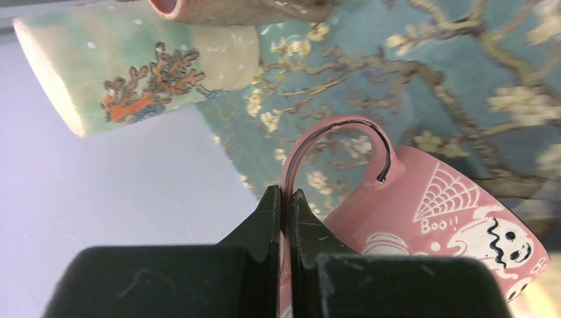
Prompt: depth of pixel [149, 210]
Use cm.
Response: 26.6 cm

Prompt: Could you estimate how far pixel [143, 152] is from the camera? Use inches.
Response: 11.1 in

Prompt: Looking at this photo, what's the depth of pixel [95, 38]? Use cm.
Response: 16.1 cm

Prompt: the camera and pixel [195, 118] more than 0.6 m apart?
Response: nope

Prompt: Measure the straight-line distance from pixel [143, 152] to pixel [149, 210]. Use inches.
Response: 2.3 in

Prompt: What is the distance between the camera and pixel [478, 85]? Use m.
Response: 0.146 m

